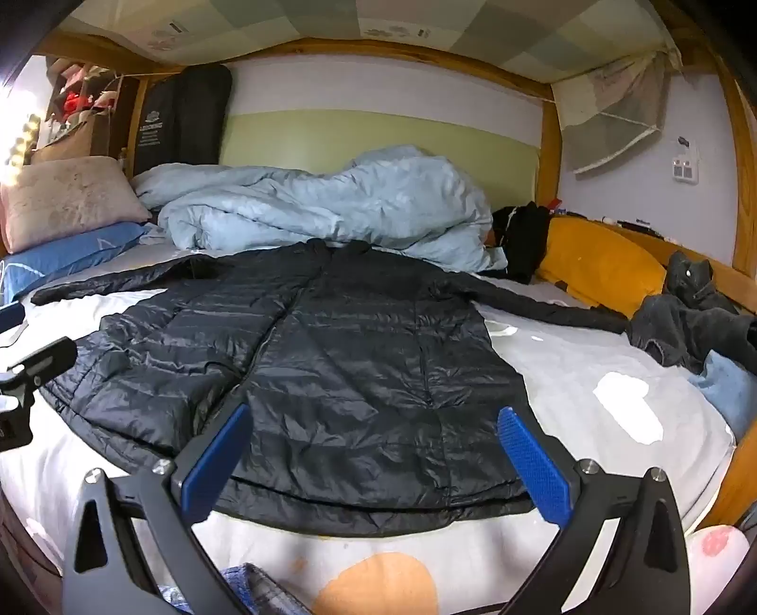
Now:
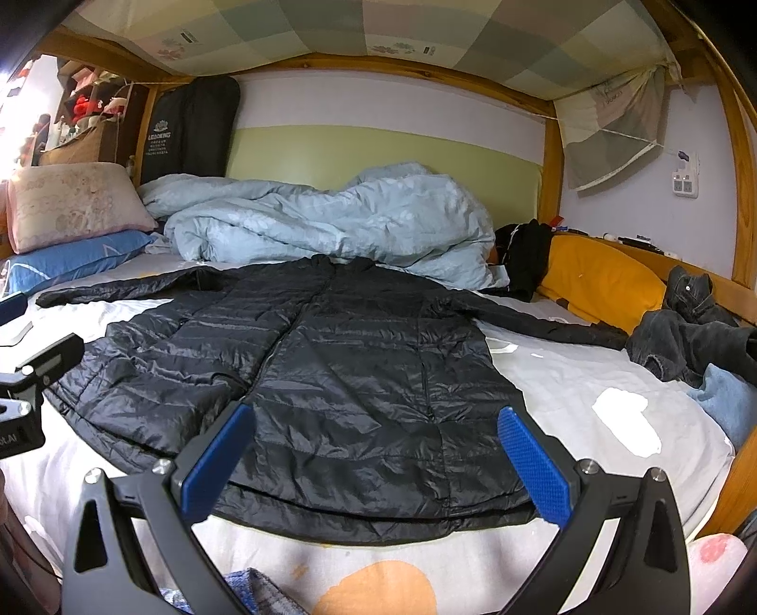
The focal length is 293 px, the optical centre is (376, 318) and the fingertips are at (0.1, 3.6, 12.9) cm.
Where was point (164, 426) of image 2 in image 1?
[158, 418]
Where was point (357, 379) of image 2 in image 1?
[354, 364]
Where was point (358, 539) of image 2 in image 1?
[356, 531]
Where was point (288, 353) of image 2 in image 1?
[283, 339]
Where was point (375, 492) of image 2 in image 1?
[373, 482]
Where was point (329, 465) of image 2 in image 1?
[325, 454]
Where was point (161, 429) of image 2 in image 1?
[155, 422]
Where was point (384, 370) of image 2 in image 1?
[381, 354]
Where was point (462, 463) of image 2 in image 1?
[462, 450]
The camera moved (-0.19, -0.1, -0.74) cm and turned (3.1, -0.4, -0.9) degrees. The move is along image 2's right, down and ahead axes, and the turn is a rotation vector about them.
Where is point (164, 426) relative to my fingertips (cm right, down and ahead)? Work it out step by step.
In image 1: (158, 418)
Lens distortion: too large to triangulate
Estimated depth: about 16.1 cm
Right of the camera: about -15.5 cm
Down from the camera: about 7.9 cm
Offset = (right, down, depth) - fingertips = (-15.5, 7.9, 16.1) - (0.1, 3.6, 12.9) = (-15.6, 4.3, 3.2) cm
Between the fingers? no
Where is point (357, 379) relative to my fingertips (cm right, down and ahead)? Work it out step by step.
In image 1: (354, 364)
Lens distortion: small
With the camera's turn undone = (354, 364) rotated by (-3.1, 0.4, 0.9) degrees = (355, 380)
Disparity in x = 355 - 357 = -2 px, too small to triangulate
Estimated depth: about 27.6 cm
Right of the camera = (x - centre x) * depth / focal length = (357 - 376) * 27.6 / 293 = -1.8 cm
Down from the camera = (y - centre y) * depth / focal length = (379 - 318) * 27.6 / 293 = 5.7 cm
Offset = (right, down, depth) - fingertips = (-1.8, 5.7, 27.6) - (0.1, 3.6, 12.9) = (-1.9, 2.1, 14.7) cm
Between the fingers? no
